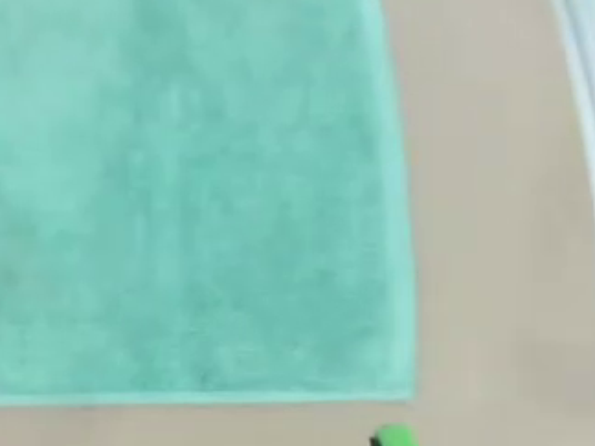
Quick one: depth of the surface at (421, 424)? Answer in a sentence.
It's about 43.1 centimetres away.
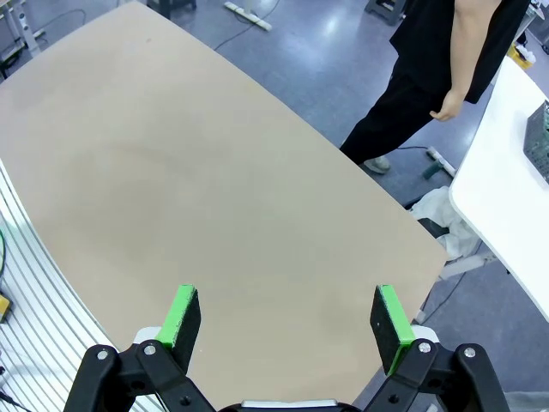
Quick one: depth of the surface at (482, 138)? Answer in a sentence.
It's about 81.7 centimetres away.
